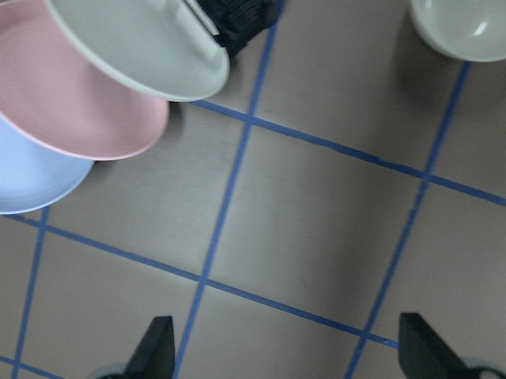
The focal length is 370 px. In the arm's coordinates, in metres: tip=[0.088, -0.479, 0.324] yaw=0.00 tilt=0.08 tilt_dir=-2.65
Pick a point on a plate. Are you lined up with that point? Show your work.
Plate: pixel (58, 100)
Spot straight below the gripper: (284, 195)
Offset right in the image ~ -0.254 m
Offset up in the image ~ 0.126 m
Image right, in the arm's axes = (cos(yaw), sin(yaw)) = (cos(0.00), sin(0.00)) = (1.000, 0.000)
Image up, in the arm's axes = (-sin(yaw), cos(yaw)) = (0.000, 1.000)
Move = offset right * image right + offset up * image up = -0.254 * (1.000, 0.000) + 0.126 * (0.000, 1.000) = (-0.254, 0.126) m
Target = tip + move = (0.088, -0.479) + (-0.254, 0.126) = (-0.166, -0.353) m
Length of the move = sqrt((-0.254)**2 + 0.126**2) = 0.284 m
Lined up (within 0.02 m)? 0.284 >= 0.02, so no
